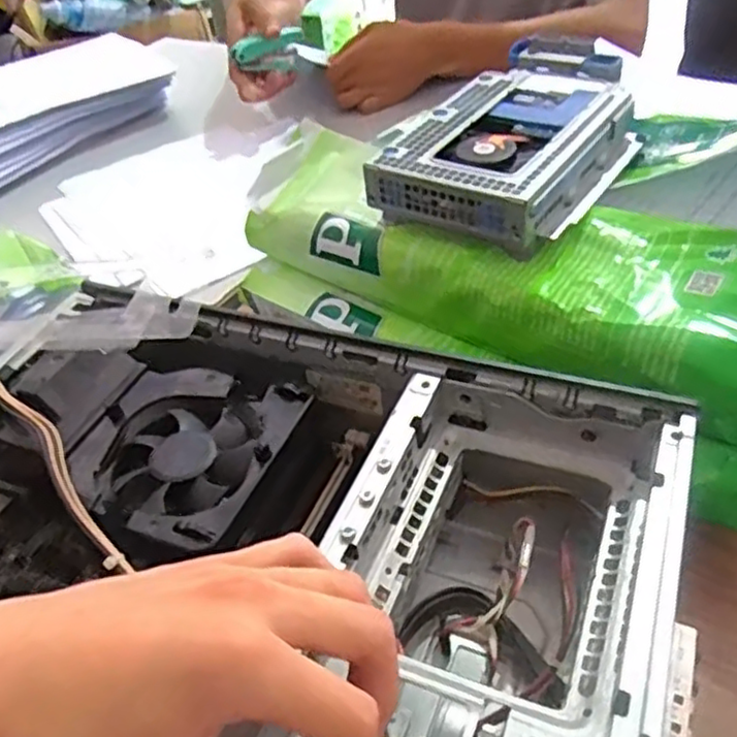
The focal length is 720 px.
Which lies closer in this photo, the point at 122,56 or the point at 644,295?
the point at 644,295

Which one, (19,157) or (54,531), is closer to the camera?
(54,531)

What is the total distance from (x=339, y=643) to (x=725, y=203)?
1.214 feet

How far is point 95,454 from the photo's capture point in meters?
0.384

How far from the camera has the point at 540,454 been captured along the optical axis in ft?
1.192

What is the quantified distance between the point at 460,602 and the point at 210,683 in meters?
0.196

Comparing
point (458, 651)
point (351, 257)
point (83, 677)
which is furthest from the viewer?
point (351, 257)

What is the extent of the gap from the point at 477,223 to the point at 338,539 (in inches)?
8.28

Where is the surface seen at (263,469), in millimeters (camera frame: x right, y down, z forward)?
(-53, 51, 362)

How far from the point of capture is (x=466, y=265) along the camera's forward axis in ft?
1.412

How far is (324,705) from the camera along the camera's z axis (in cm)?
20.5

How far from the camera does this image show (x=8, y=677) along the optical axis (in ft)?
0.648

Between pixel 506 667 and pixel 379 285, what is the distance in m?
0.244

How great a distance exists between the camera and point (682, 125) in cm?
51.1

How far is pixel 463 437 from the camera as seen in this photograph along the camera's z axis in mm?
380

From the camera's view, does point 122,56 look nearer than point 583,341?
No

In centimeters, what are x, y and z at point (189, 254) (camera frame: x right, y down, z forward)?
(-21.3, -13.5, 85.0)

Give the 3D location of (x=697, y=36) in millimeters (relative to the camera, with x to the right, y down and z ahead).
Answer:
(713, -719, 1552)

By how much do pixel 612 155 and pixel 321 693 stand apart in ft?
1.303

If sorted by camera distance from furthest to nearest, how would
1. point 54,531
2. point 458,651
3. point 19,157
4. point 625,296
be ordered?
point 19,157 > point 54,531 > point 625,296 > point 458,651

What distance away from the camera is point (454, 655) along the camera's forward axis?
1.156ft

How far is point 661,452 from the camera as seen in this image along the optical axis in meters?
0.321

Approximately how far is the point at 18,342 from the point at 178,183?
1.573ft
